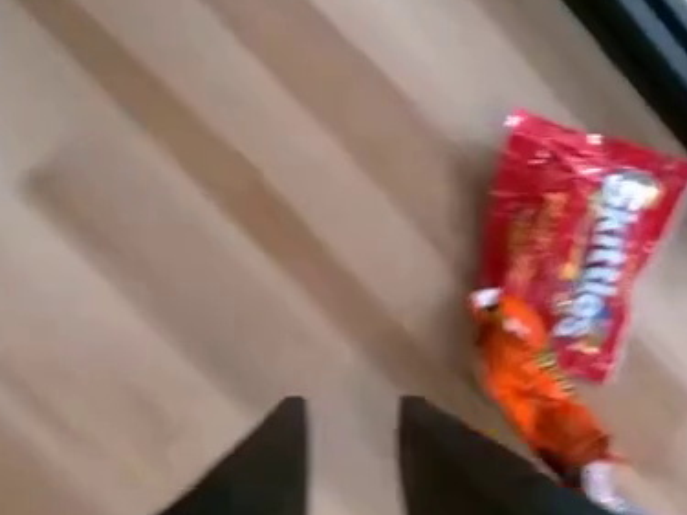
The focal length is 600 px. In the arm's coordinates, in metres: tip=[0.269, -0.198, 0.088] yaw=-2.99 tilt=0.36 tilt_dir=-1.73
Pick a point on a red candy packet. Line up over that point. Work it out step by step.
Red candy packet: pixel (588, 193)
Spot straight below the gripper: (302, 367)
Offset right in the image ≈ 0.098 m
Offset up in the image ≈ 0.061 m
Image right, in the arm's axes = (cos(yaw), sin(yaw)) = (cos(-2.99), sin(-2.99)) = (-0.989, -0.151)
Image up, in the arm's axes = (-sin(yaw), cos(yaw)) = (0.151, -0.989)
Move = offset right × image right + offset up × image up = 0.098 × (-0.989, -0.151) + 0.061 × (0.151, -0.989) = (-0.088, -0.075) m
Target = tip + move = (0.269, -0.198) + (-0.088, -0.075) = (0.181, -0.273) m
Length of the move = √((-0.088)² + (-0.075)²) = 0.116 m
Lined up to begin with (within 0.02 m)? 0.116 ≥ 0.02, so no
